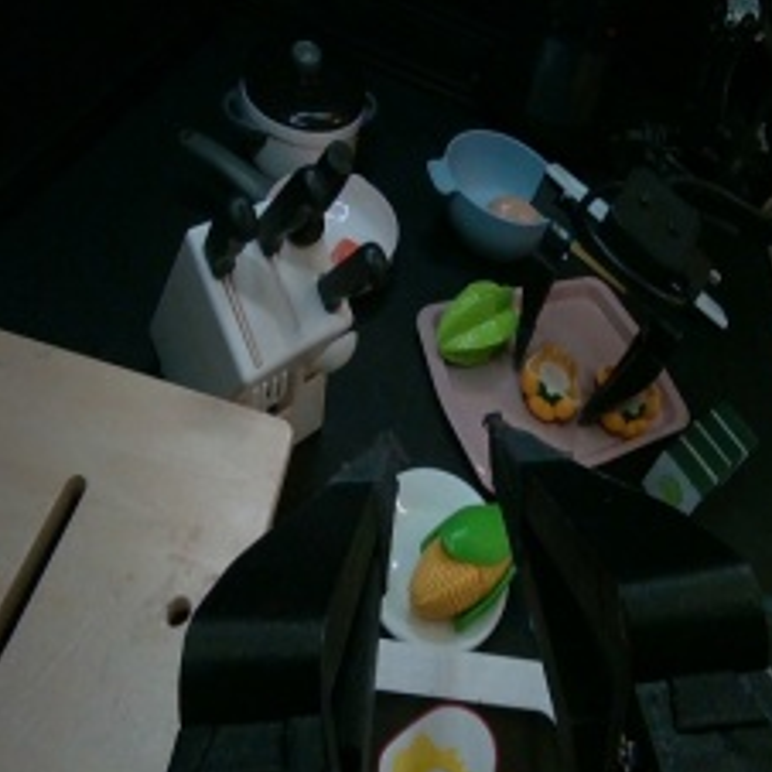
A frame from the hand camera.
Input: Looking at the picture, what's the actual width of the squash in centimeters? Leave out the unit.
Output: 4.5
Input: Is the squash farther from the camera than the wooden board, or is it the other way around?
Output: squash
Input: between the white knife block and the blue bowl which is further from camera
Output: blue bowl
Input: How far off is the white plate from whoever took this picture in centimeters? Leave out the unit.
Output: 30.5
